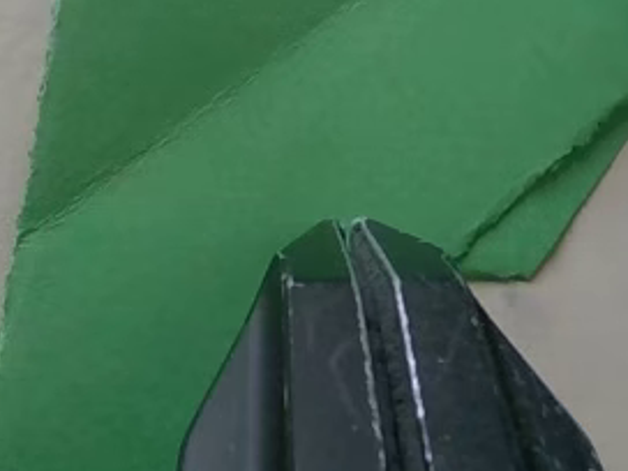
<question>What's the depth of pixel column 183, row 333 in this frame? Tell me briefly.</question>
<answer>Maybe 95 millimetres.</answer>
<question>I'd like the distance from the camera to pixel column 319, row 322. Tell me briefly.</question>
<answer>Around 72 millimetres.</answer>
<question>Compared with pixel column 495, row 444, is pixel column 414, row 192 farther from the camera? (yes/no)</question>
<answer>Yes.</answer>
